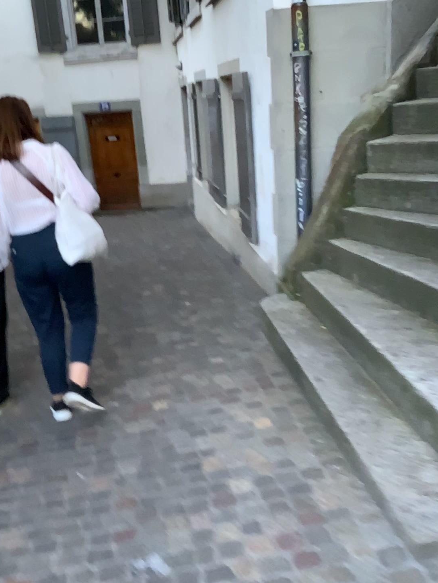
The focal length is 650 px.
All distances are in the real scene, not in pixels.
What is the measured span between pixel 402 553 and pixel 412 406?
0.72 meters

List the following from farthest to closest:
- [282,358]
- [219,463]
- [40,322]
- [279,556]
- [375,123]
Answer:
[375,123], [282,358], [40,322], [219,463], [279,556]

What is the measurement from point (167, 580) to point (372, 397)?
131 centimetres

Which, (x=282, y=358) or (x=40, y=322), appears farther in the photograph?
(x=282, y=358)

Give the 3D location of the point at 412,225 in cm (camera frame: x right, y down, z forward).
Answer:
(113, -38, 381)

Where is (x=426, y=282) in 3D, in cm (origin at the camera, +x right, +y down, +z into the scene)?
(108, -4, 338)

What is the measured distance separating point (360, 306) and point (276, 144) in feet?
5.47

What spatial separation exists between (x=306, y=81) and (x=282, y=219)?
98cm

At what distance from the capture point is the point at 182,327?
16.2 feet

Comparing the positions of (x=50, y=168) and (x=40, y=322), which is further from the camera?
(x=40, y=322)

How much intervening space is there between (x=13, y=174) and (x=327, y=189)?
2117mm

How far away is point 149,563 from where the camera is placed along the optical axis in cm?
224

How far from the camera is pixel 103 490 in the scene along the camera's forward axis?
2745 mm

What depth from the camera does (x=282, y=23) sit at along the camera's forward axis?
449cm

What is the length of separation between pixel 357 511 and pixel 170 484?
2.58 ft

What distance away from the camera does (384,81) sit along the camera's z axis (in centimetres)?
457

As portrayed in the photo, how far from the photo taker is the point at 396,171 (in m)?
4.18

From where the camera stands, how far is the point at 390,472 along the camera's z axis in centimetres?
242

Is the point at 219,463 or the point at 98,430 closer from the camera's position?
the point at 219,463

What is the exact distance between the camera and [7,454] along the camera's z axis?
320cm

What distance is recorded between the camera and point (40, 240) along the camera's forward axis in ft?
10.4

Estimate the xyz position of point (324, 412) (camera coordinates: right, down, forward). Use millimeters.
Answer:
(488, 561, 3020)

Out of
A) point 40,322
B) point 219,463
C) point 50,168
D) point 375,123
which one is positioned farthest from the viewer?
point 375,123
